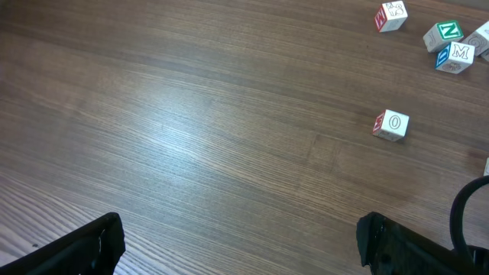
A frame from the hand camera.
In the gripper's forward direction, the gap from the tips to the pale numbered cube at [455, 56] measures 29cm.
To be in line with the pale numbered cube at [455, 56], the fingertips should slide 29cm to the right.
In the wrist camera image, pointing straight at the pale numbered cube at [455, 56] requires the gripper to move up.
